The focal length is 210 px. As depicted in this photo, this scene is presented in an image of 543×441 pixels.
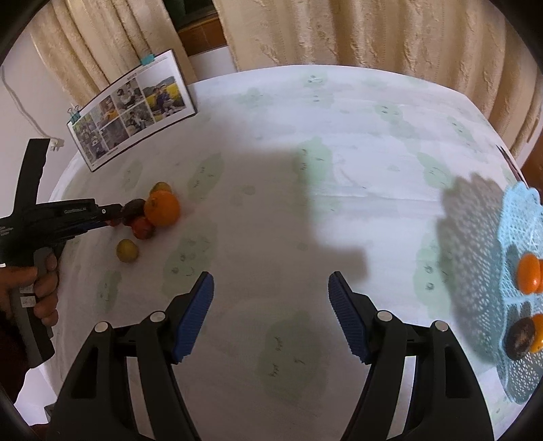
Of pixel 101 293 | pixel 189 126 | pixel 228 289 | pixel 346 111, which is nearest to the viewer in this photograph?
pixel 228 289

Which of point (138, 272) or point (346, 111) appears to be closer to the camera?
point (138, 272)

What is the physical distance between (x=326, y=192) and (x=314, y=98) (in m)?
0.19

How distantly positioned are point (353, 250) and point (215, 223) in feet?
0.42

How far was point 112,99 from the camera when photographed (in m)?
0.26

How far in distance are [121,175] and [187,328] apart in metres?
0.34

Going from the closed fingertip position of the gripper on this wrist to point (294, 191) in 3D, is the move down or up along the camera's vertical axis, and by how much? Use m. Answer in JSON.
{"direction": "up", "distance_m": 0.066}

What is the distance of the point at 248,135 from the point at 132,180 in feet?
0.64

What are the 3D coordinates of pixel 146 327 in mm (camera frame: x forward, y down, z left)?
(64, 41, 48)

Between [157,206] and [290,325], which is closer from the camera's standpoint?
[290,325]

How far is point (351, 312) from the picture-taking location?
8.0 cm

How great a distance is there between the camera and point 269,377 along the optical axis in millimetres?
121

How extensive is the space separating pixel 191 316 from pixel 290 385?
0.10 metres

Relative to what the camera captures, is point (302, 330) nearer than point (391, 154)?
Yes

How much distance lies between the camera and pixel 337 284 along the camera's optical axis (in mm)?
100

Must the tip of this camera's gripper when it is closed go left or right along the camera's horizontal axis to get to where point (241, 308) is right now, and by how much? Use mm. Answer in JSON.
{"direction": "left", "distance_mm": 22}

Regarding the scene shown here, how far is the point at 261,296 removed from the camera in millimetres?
154

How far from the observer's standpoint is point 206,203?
0.697 ft

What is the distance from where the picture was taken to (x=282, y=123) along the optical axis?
0.26 metres

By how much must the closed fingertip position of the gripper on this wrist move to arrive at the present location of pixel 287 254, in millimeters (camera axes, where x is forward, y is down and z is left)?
(38, -11, -13)

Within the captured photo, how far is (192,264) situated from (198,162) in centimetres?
13.7

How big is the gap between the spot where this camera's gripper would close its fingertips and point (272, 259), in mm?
39

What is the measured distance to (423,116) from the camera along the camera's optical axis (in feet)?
0.72

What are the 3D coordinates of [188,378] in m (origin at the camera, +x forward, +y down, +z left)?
(0.128, 0.130, 0.067)

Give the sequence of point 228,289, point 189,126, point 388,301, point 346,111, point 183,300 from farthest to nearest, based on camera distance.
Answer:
1. point 189,126
2. point 346,111
3. point 228,289
4. point 388,301
5. point 183,300

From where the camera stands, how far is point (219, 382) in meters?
0.12

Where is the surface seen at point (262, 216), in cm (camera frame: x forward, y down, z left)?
(19.0, -0.5, 0.6)
